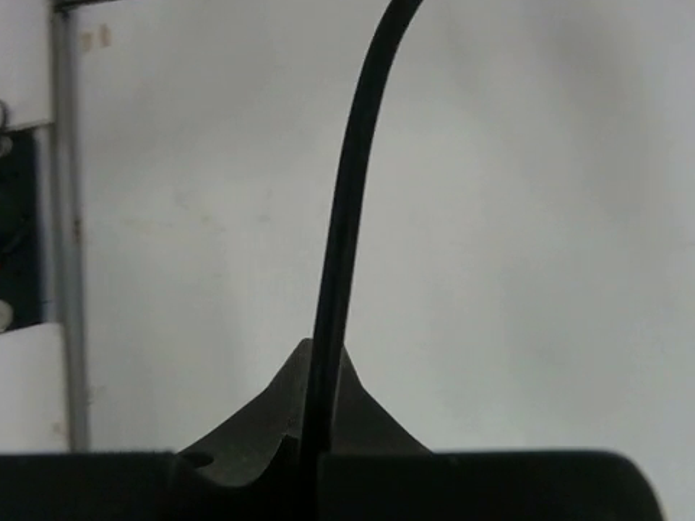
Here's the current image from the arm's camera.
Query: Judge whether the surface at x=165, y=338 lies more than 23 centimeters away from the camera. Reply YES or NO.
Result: YES
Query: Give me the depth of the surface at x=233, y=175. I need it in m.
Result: 0.525 meters
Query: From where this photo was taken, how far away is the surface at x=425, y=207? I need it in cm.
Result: 50.7 centimeters
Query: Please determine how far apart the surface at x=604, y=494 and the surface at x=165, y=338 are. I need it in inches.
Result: 18.7 inches
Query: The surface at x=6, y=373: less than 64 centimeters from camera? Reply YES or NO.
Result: YES
